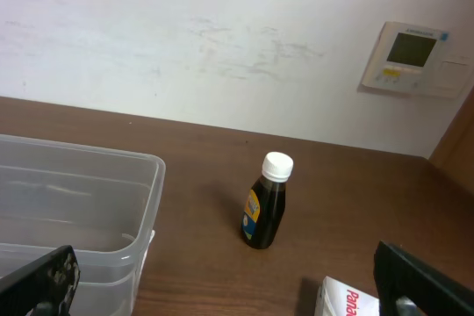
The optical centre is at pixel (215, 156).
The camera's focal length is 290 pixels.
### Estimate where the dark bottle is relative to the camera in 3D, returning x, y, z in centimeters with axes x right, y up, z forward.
(5.4, -5.0, 30.8)

